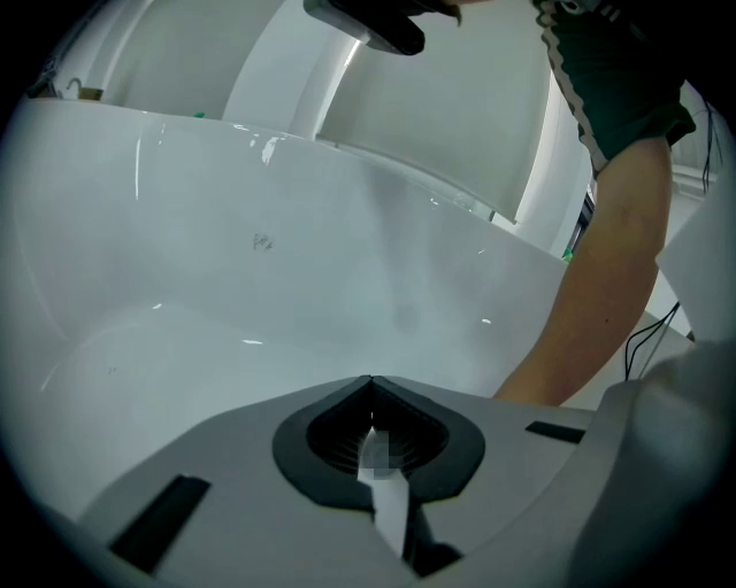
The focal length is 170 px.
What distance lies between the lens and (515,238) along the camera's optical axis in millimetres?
269

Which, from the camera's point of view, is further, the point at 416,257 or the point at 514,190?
the point at 514,190

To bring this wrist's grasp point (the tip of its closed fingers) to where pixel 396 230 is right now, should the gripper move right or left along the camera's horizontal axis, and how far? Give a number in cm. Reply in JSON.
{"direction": "right", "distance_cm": 3.8}

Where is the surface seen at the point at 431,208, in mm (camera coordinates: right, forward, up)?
(110, 278, 151)

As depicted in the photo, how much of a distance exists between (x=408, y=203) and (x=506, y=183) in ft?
1.690

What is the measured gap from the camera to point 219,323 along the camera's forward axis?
0.309 meters

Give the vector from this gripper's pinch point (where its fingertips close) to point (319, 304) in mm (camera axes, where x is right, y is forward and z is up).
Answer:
(-102, 208, 32)

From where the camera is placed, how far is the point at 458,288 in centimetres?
31.7

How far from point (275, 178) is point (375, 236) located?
8.17 inches

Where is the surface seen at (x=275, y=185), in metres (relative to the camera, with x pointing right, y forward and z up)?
(-0.165, 0.255, 0.191)

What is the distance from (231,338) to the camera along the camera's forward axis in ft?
1.018

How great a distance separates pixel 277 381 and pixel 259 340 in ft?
0.321

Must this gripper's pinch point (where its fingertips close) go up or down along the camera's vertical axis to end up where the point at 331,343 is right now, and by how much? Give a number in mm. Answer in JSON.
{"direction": "down", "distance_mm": 48}

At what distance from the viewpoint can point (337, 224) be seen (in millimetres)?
282

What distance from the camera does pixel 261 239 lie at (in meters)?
0.280

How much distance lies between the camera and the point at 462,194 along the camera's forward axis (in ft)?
1.606

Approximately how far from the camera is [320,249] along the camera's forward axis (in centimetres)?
29.2

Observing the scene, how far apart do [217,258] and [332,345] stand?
29.7 cm

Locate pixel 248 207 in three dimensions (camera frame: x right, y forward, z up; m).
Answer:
(-0.220, 0.262, 0.159)

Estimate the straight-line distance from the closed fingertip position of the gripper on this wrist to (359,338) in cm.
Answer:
23.5

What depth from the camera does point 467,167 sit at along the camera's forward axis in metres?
0.443

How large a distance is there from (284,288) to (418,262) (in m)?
0.251

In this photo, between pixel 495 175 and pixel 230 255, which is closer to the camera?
pixel 230 255

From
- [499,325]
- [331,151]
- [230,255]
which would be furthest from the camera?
[499,325]

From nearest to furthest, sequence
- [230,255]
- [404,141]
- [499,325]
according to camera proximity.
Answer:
[230,255] → [499,325] → [404,141]

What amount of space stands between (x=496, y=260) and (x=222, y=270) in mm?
546

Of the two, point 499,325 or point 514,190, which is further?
point 514,190
